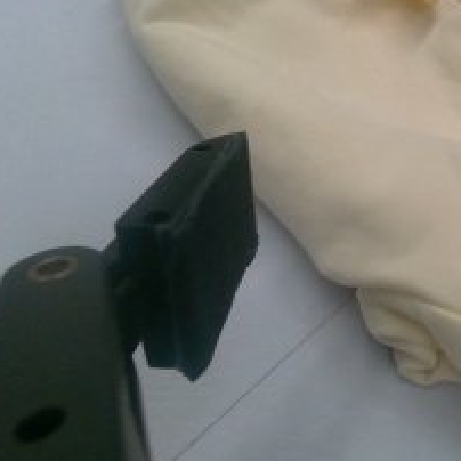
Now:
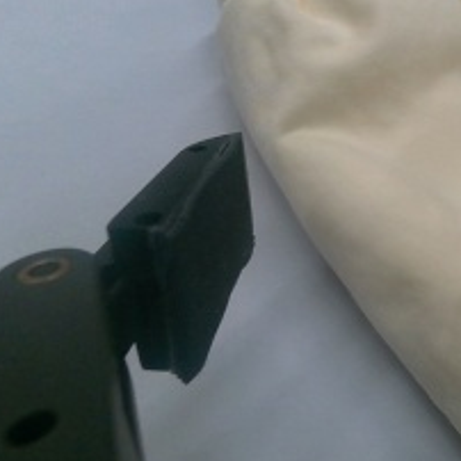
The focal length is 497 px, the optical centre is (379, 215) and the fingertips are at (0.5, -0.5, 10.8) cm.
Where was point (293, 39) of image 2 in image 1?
out of view
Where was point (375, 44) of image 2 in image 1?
out of view
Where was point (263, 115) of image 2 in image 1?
[134, 16]
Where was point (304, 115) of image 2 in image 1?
[160, 11]
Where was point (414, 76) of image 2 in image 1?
out of view
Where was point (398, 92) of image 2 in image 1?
[232, 1]
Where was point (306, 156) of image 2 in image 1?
[165, 38]
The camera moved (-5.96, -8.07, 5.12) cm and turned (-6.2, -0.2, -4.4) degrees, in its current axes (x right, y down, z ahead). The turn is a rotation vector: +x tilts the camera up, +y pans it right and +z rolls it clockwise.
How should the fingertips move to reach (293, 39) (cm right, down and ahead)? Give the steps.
Same point in image 1: out of view, so can't triangulate
Depth by eye ≈ 14.0 cm
Right of the camera = (x - centre x) · depth / focal length = (293 - 379) · 14.0 / 497 = -2.4 cm
Down from the camera = (y - centre y) · depth / focal length = (39 - 215) · 14.0 / 497 = -5.0 cm
Offset = (right, down, depth) - fingertips = (-2.4, -5.0, 14.0) - (0.5, -0.5, 10.8) = (-2.9, -4.5, 3.2) cm
Between the fingers? no
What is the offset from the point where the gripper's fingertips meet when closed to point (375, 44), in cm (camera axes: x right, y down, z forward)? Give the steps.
Same point in image 1: out of view, so can't triangulate
Depth by eye ≈ 14.3 cm
Right of the camera = (x - centre x) · depth / focal length = (375 - 379) · 14.3 / 497 = -0.1 cm
Down from the camera = (y - centre y) · depth / focal length = (44 - 215) · 14.3 / 497 = -4.9 cm
Offset = (right, down, depth) - fingertips = (-0.1, -4.9, 14.3) - (0.5, -0.5, 10.8) = (-0.6, -4.4, 3.5) cm
Between the fingers? no
